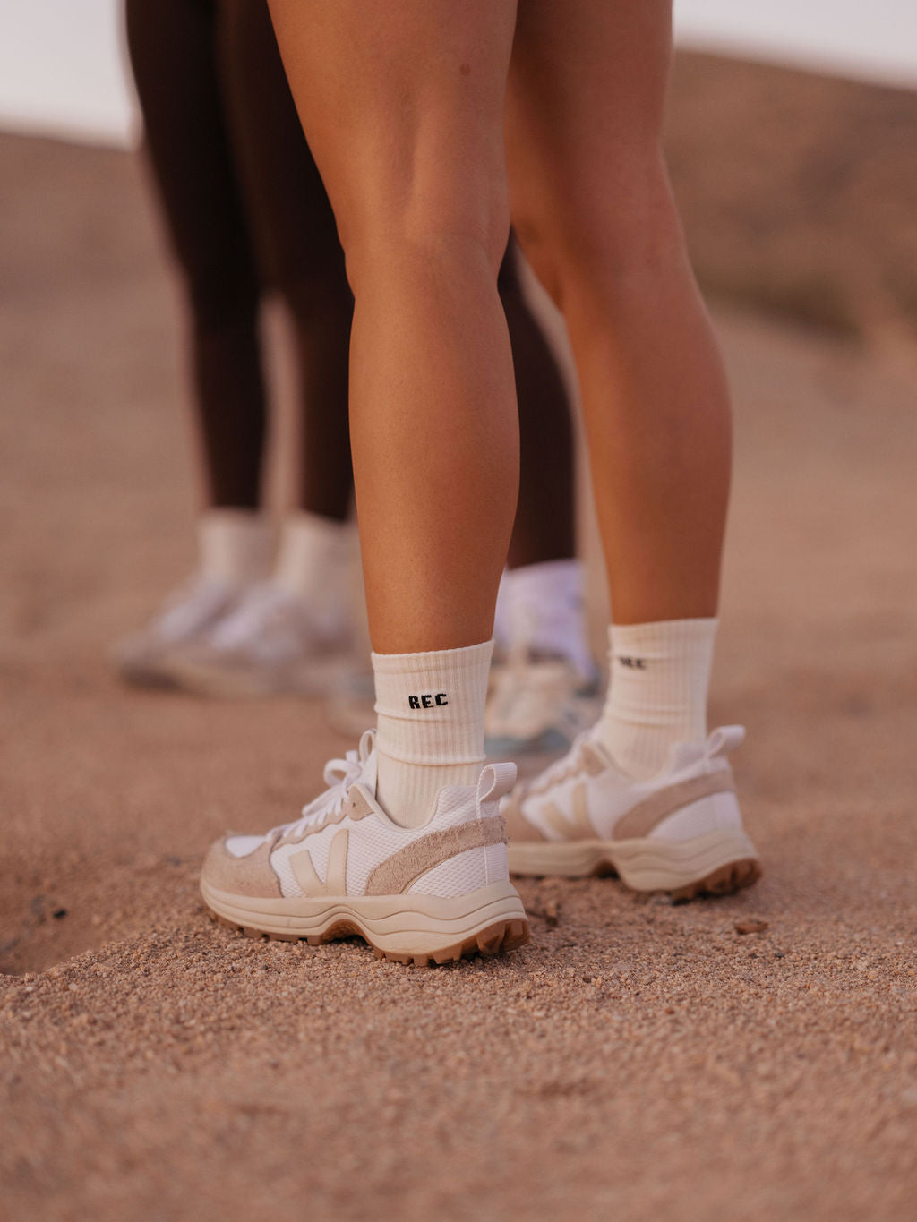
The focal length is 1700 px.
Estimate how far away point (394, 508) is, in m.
1.17
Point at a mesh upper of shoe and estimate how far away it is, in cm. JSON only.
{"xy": [379, 833], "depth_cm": 121.1}
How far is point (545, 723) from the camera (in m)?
1.81
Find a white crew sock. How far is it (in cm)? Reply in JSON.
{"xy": [429, 726], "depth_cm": 119.9}
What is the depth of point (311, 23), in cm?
118.0
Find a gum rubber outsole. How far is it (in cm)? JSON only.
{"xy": [427, 958], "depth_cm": 117.7}
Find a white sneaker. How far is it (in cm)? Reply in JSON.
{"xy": [377, 870], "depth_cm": 120.2}
